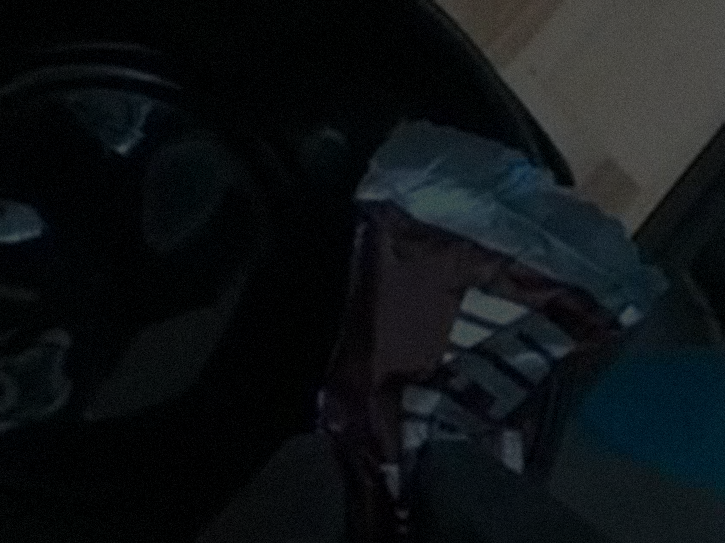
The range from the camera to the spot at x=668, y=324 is 136.0 cm.
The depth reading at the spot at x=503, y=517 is 8.7 cm.
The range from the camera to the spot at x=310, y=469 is 9.6 cm.
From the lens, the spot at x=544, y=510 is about 8.9 cm away.
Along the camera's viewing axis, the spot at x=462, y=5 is 30.7 cm out.
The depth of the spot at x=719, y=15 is 33.4 cm.
